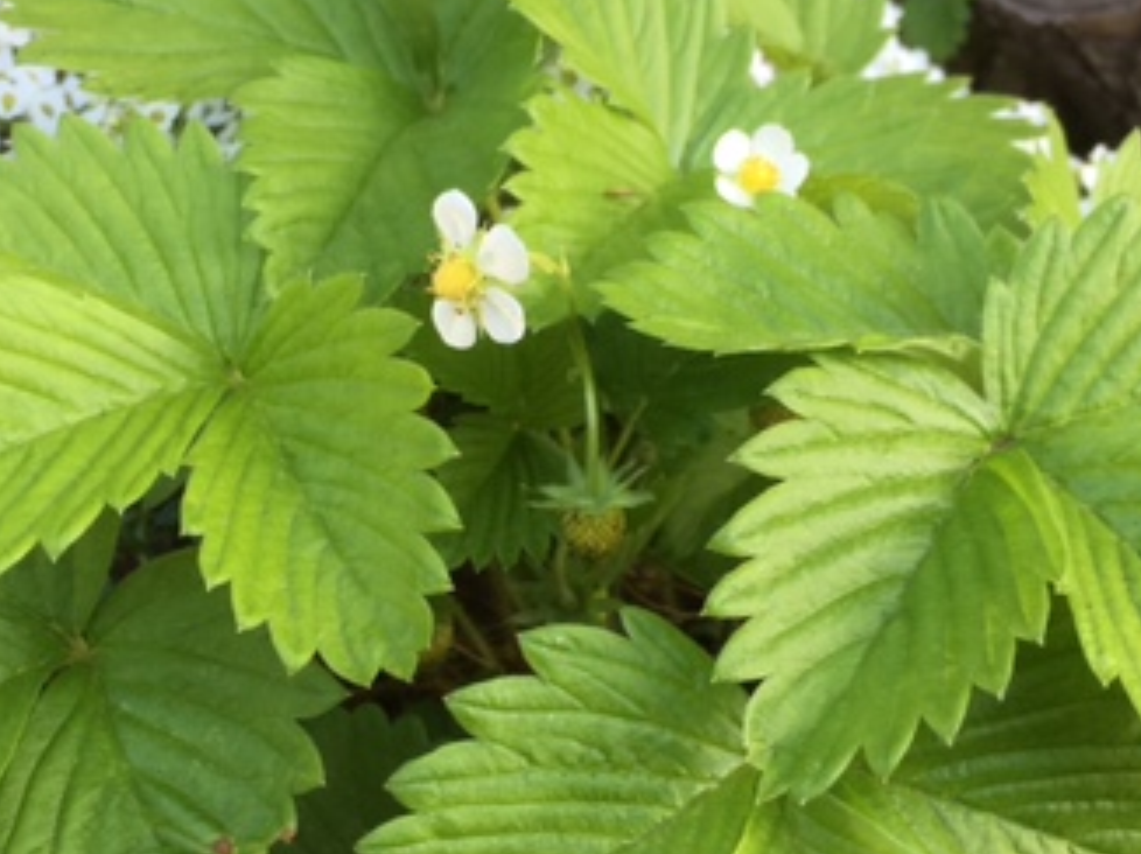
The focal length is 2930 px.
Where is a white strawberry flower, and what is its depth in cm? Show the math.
Pixel: (474, 274)
Edge pixels: (460, 194), (495, 341)
Size in pixels = √((495 − 460)² + (341 − 194)²) = 151 px
Physical size ≈ 1.8 cm
Distance = focal length × physical size / size in pixels = 2930 × 1.8 / 151 = 34.9 cm
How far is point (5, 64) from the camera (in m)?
0.482
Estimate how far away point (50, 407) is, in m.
0.347
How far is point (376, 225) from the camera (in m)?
0.386
